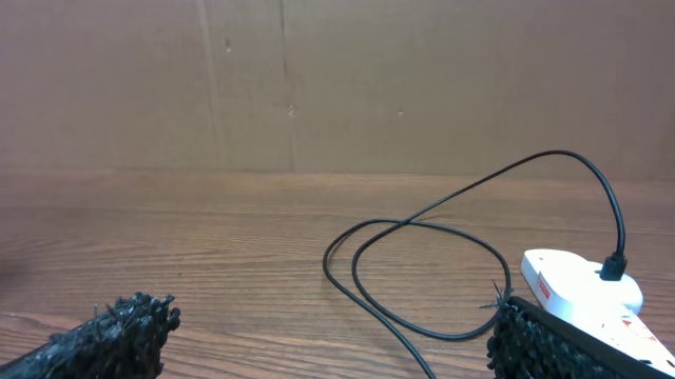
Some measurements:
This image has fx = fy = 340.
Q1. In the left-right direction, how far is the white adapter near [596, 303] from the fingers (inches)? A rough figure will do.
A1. right 8

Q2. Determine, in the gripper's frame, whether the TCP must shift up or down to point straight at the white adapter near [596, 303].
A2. down

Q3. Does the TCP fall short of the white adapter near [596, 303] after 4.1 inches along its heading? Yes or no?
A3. Yes

